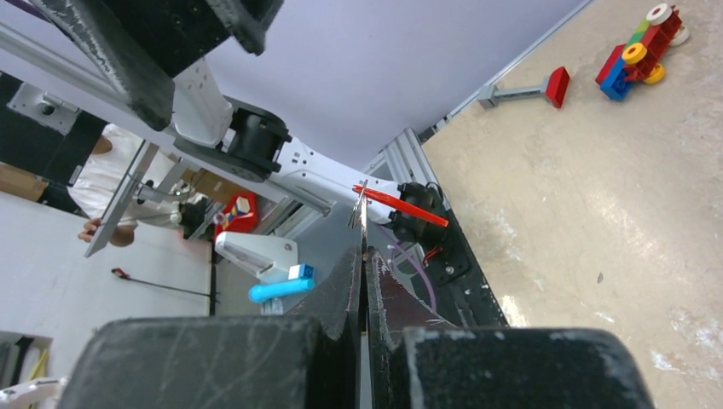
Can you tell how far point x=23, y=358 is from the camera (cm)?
184.8 centimetres.

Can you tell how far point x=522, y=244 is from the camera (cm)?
58.4 centimetres.

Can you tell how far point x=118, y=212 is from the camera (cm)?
107.7 centimetres.

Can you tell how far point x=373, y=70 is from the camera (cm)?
75.4 centimetres.

